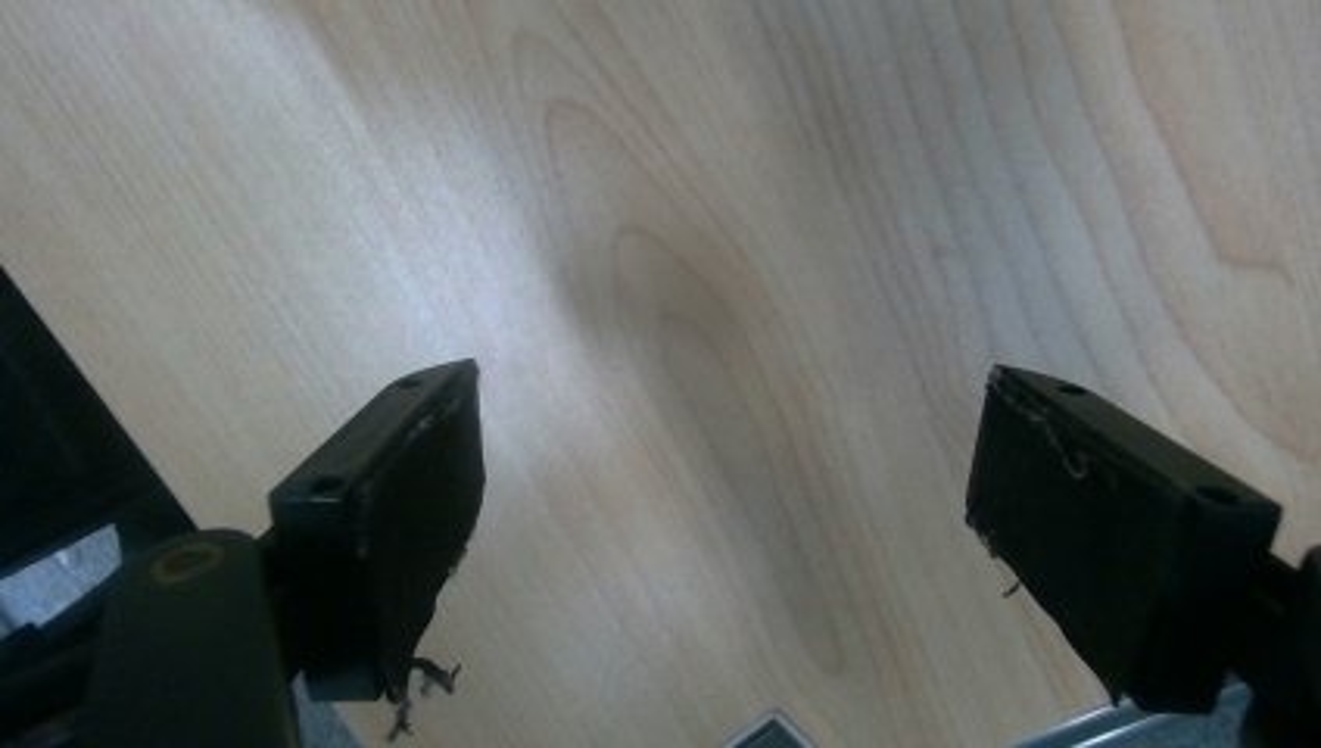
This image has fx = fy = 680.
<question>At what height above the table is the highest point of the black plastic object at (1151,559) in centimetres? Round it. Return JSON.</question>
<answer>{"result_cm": 8}</answer>
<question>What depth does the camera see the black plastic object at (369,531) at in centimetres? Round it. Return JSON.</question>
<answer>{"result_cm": 8}</answer>
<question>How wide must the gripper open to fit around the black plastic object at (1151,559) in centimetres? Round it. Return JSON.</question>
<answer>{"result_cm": 3}</answer>
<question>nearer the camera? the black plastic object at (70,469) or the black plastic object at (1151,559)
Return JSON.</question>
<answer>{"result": "black plastic object at (1151,559)"}</answer>
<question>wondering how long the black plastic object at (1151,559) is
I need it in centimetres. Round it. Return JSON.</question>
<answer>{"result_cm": 4}</answer>
